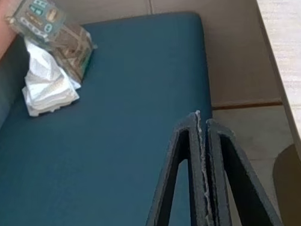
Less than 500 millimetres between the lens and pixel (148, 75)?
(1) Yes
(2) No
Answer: (2) No
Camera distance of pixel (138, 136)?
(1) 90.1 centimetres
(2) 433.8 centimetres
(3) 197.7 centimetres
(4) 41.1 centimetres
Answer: (1) 90.1 centimetres
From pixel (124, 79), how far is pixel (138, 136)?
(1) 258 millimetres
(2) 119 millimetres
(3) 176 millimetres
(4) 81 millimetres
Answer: (1) 258 millimetres
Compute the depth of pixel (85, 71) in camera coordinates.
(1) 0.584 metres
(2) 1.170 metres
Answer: (2) 1.170 metres
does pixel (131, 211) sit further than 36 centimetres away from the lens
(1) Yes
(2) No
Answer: (1) Yes
